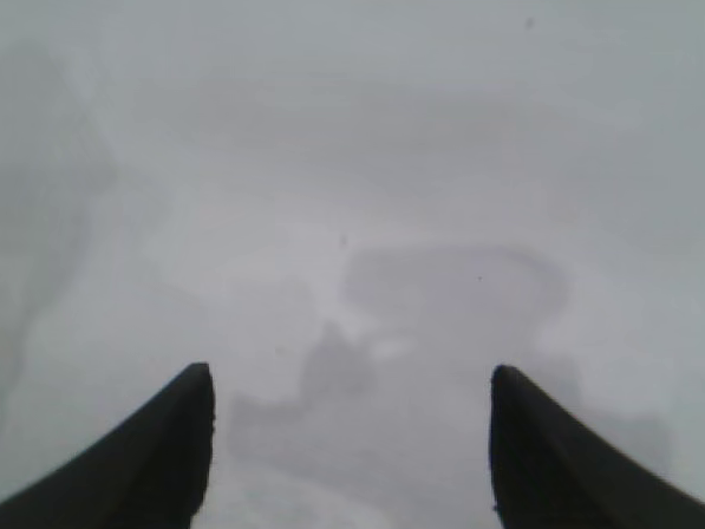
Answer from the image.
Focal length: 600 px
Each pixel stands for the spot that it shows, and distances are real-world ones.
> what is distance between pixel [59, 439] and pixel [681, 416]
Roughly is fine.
My estimate is 257 mm.
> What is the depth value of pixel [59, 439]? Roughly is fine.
Roughly 267 mm from the viewpoint.
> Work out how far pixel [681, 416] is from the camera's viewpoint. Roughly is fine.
The camera is 237 mm from pixel [681, 416].
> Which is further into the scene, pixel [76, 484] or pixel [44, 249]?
Probably pixel [44, 249].
